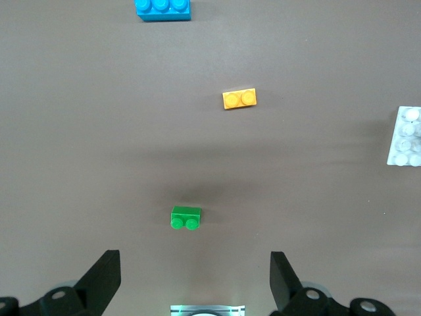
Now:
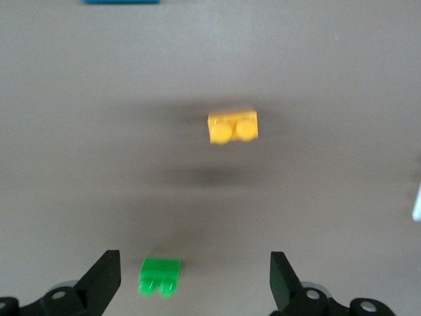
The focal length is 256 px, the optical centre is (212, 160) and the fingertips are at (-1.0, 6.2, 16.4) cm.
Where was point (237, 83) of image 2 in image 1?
[241, 70]
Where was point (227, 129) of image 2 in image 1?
[235, 98]
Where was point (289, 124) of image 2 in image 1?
[278, 97]
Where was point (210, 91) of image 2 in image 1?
[224, 76]
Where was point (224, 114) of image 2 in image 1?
[233, 91]
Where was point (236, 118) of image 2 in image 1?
[241, 92]
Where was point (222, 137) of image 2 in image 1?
[231, 104]
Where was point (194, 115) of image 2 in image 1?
[212, 94]
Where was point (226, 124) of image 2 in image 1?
[234, 94]
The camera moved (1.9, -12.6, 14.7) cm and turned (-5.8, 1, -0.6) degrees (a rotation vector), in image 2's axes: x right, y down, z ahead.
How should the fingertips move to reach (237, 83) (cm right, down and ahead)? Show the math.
Match in image 1: (241, 70)
Lens distortion: small
Without the rotation = (241, 70) rotated by (5.8, -1, 0.6) degrees = (239, 40)
Shift in y = 40 - 83 = -43 px
Pixels from centre = 40 - 160 = -120 px
Depth = (focal length × move down - pixels from centre × move ahead) / shift = (256 × (-12.6) - (-120) × 14.7) / (-43) = (-3225.6 - (-1764)) / (-43) = -1461.6 / (-43) = 34.0 cm
Right of the camera = (x - centre x) × depth / focal length = (237 - 212) × 34.0 / 256 = 3.3 cm
Down from the camera = (y - centre y) × depth / focal length = (83 - 160) × 34.0 / 256 = -10.2 cm
From the fingertips = (right, down, depth) - fingertips = (3.3, -10.2, 34.0) - (-1.0, 6.2, 16.4) = (4.3, -16.4, 17.6) cm
Between the fingers? no
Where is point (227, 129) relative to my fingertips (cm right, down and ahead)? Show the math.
Match in image 1: (235, 98)
Lens distortion: small
Without the rotation = (235, 98) rotated by (5.8, -1, 0.6) degrees = (232, 70)
Shift in y = 70 - 129 = -59 px
Pixels from centre = 70 - 160 = -90 px
Depth = (focal length × move down - pixels from centre × move ahead) / shift = (256 × (-12.6) - (-90) × 14.7) / (-59) = (-3225.6 - (-1323)) / (-59) = -1902.6 / (-59) = 32.2 cm
Right of the camera = (x - centre x) × depth / focal length = (227 - 212) × 32.2 / 256 = 1.9 cm
Down from the camera = (y - centre y) × depth / focal length = (129 - 160) × 32.2 / 256 = -3.9 cm
From the fingertips = (right, down, depth) - fingertips = (1.9, -3.9, 32.2) - (-1.0, 6.2, 16.4) = (2.9, -10.1, 15.8) cm
Between the fingers? no
